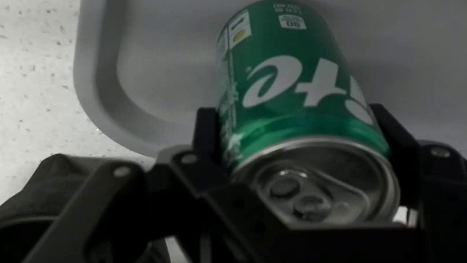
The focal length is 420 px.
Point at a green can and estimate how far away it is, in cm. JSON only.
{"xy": [304, 146], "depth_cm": 12.5}
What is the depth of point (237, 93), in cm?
15.4
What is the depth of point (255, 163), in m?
0.13
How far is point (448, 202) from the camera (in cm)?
9.0
